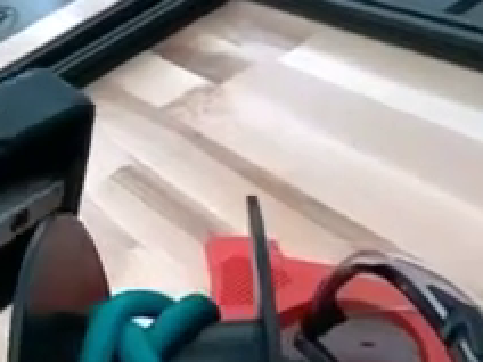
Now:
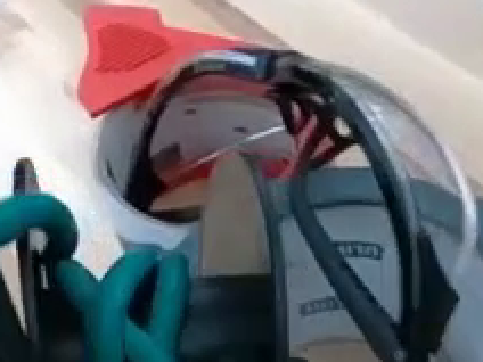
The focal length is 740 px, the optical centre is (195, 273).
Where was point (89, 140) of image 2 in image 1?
hidden
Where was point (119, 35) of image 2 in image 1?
[238, 264]
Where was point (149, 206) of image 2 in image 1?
out of view
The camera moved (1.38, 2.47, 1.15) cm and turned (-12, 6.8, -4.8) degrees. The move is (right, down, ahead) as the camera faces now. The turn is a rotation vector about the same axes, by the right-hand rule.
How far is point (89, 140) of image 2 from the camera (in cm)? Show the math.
In image 1: hidden, so can't triangulate
Estimated depth ≈ 33.9 cm
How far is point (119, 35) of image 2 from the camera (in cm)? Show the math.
In image 1: (238, 264)
Lens distortion: small
Without the rotation = (238, 264) rotated by (12, -6.8, 4.8) degrees = (157, 106)
Parallax in y = 106 − 35 = 71 px
Pixels from centre = 106 − 273 = -167 px
Depth = (focal length × move down − pixels from centre × move ahead) ÷ parallax = (740 × 2.47 − (-167) × 1.15) ÷ 71 = (1827.8 − (-192.05)) ÷ 71 = 2019.85 ÷ 71 = 28.4 cm
